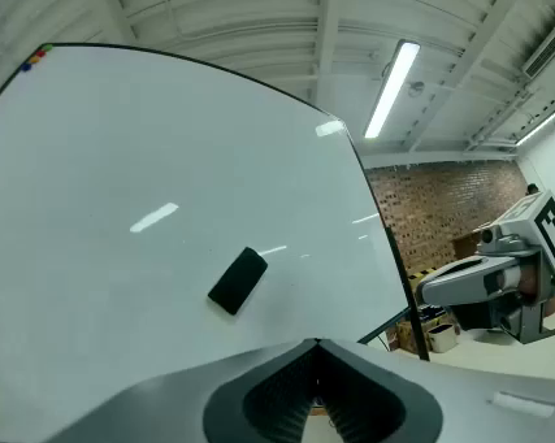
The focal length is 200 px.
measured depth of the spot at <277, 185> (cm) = 49.9
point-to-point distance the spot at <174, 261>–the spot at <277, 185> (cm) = 29.6
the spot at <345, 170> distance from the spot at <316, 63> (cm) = 214.0
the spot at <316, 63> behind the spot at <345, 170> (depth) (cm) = 129.9
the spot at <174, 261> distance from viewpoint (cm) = 31.1
